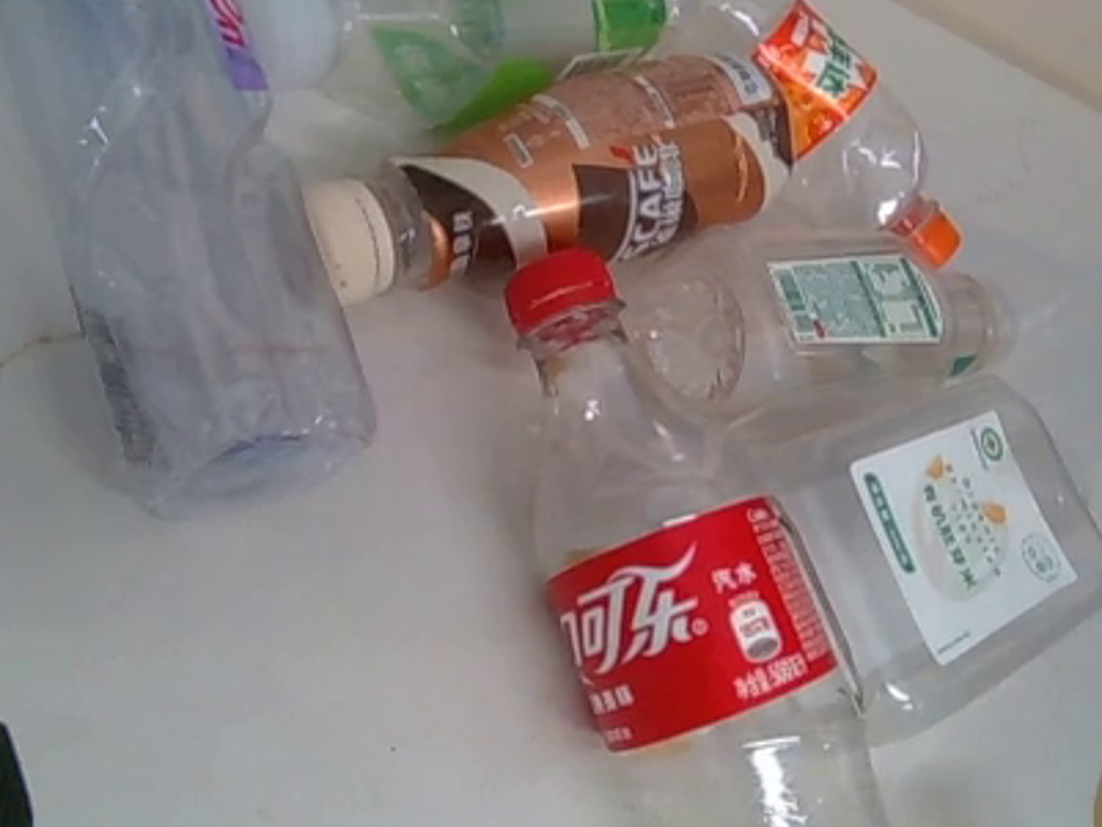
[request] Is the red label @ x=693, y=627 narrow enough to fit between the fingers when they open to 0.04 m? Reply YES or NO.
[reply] NO
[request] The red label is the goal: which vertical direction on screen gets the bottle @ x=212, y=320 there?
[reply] Down
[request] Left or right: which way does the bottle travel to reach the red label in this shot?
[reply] Right
